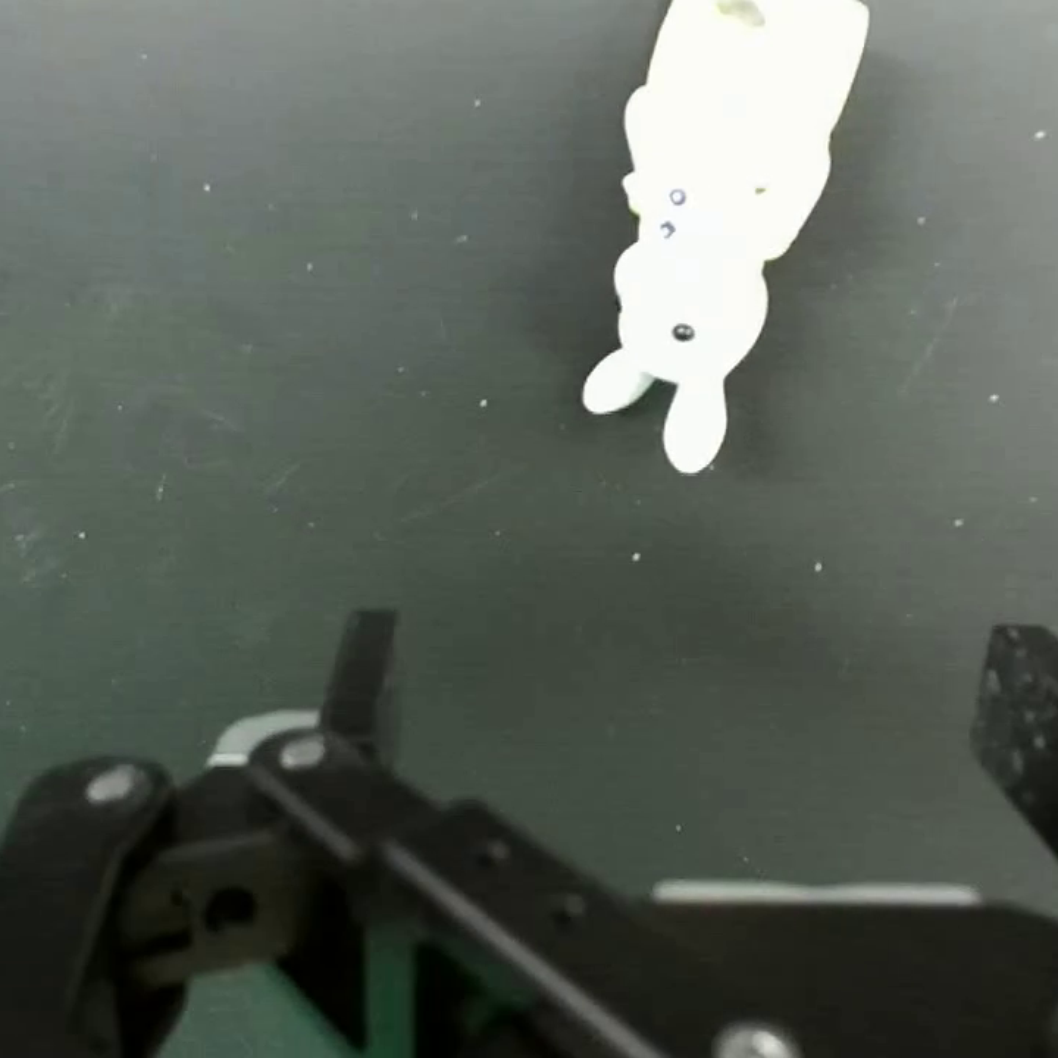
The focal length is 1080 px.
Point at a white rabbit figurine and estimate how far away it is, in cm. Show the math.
Position in the image: (722, 178)
Opposite edges: (626, 196), (793, 243)
Apparent size = sqrt((793 - 626)^2 + (243 - 196)^2) = 173 px
True size ≈ 3.7 cm
Depth = focal length * true size / apparent size = 1080 * 3.7 / 173 = 23.1 cm
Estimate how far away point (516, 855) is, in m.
0.09
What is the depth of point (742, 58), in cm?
20.9
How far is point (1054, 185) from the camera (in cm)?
23.4
